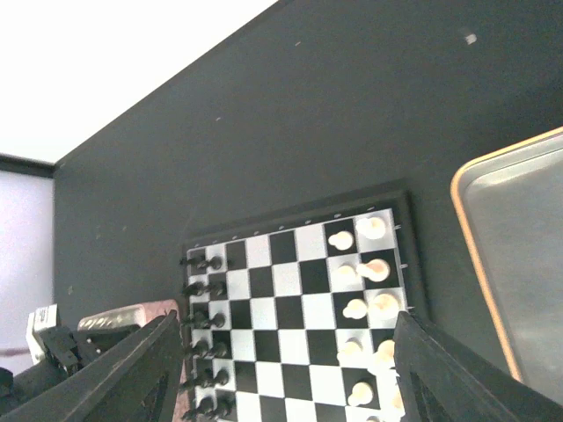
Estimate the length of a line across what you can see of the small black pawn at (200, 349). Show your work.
Real size ≈ 2.5 cm
Edge pixels: (190, 357), (208, 344)
Apparent size = sqrt((208 - 190)^2 + (357 - 344)^2) = 22 px
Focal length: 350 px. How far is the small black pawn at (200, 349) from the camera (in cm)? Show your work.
Depth = focal length * real size / apparent size = 350 * 2.5 / 22 = 39.8 cm
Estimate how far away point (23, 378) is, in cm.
34.2
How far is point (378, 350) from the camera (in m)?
0.268
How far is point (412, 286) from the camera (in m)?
0.270
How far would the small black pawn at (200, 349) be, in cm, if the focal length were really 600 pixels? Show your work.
Depth = focal length * real size / apparent size = 600 * 2.5 / 22 = 68.2 cm
